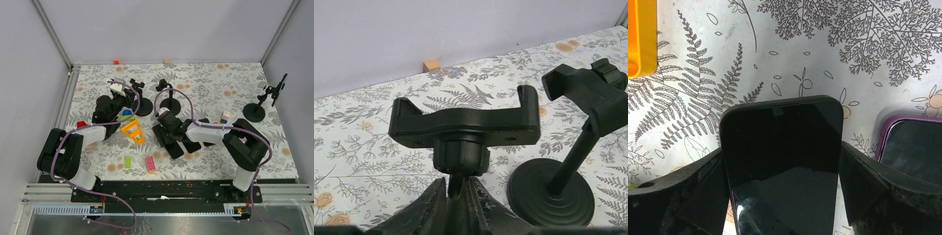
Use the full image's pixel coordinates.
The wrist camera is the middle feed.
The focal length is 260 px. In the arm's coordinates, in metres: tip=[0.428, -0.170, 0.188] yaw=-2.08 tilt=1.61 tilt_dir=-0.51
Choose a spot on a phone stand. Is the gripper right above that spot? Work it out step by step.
Phone stand: pixel (464, 125)
Going straight down, the gripper lands at: (453, 188)
Gap right in the picture ≈ 0.003 m
Gap up in the picture ≈ 0.019 m
Picture right, in the arm's axes = (cos(yaw), sin(yaw)) = (cos(-2.08), sin(-2.08)) = (-0.487, -0.873)
Picture up, in the arm's axes = (-sin(yaw), cos(yaw)) = (0.873, -0.487)
Move = gap right × picture right + gap up × picture up = 0.003 × (-0.487, -0.873) + 0.019 × (0.873, -0.487) = (0.015, -0.012) m
Target = tip + move = (0.428, -0.170) + (0.015, -0.012) = (0.443, -0.182) m
Length of the move = √(0.015² + (-0.012)²) = 0.019 m
Lined up (within 0.02 m)? 0.019 < 0.02, so yes
